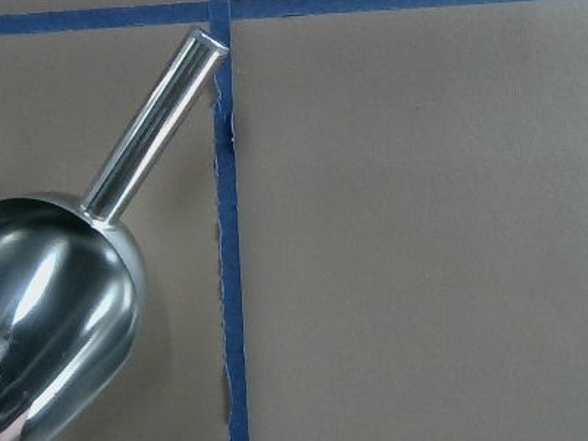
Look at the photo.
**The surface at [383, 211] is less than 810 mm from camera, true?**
Yes

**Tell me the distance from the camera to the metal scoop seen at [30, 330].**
317 mm

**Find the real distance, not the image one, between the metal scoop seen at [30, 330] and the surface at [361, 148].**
178 mm

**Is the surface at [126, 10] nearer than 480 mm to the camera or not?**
Yes

